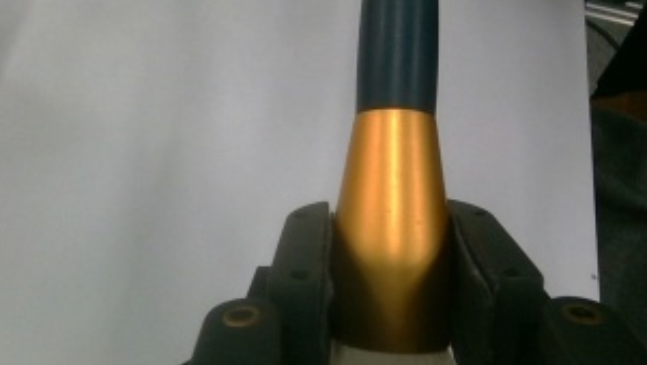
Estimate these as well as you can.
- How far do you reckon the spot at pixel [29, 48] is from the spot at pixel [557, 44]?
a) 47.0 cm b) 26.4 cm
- b) 26.4 cm
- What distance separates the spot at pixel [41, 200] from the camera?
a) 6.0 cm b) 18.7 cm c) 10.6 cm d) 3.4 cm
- b) 18.7 cm
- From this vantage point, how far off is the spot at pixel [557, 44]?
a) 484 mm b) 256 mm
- b) 256 mm
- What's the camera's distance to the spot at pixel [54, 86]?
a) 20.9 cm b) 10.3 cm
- a) 20.9 cm
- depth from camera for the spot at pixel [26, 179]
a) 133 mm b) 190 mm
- b) 190 mm
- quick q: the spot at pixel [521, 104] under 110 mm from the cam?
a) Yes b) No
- b) No
